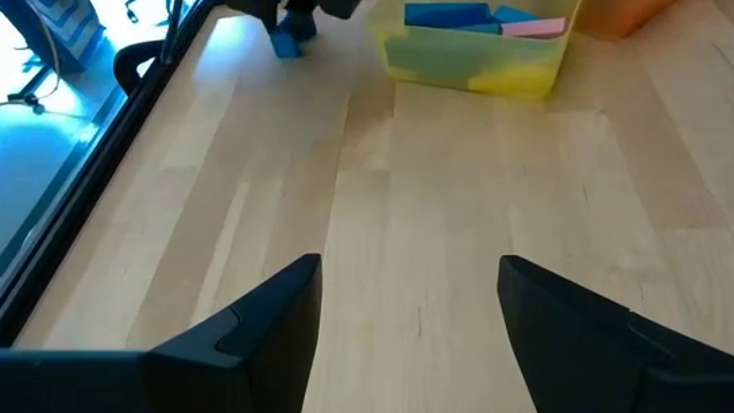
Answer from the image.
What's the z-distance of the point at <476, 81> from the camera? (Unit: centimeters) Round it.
around 41 centimeters
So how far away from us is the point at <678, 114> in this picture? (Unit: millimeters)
around 363 millimeters
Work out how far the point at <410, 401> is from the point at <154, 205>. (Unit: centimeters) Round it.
around 29 centimeters
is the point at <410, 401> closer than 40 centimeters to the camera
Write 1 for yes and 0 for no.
1
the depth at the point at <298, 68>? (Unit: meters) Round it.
around 0.50 meters
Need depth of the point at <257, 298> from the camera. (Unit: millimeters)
around 79 millimeters
